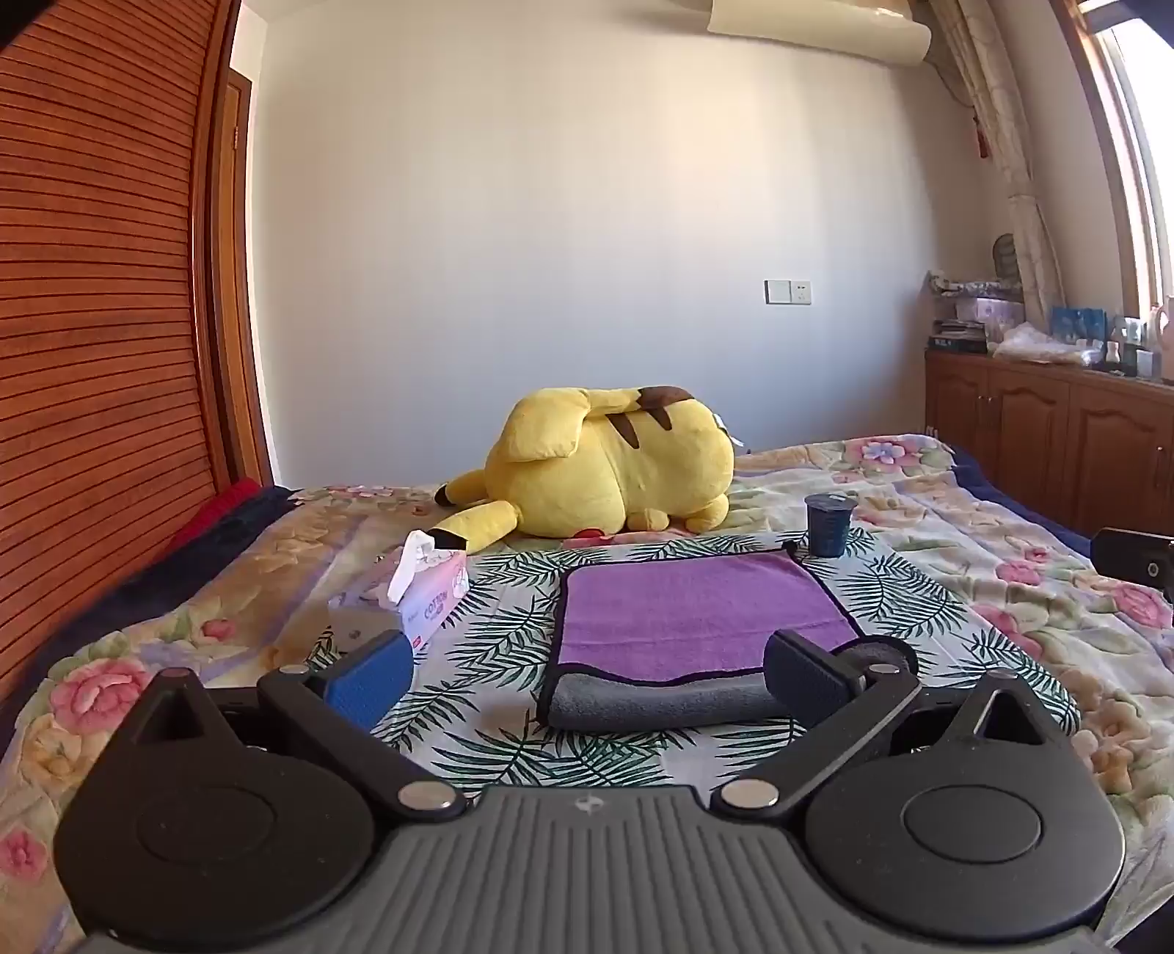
If a robot asked for the rightmost of the dark blue cup and the yellow plush toy picked the dark blue cup, did it make a mistake? -> No
With image x growing to the right, if the target is the yellow plush toy and the gripper is at the dark blue cup, is the error (target x minus gripper x) positive or negative? -> Negative
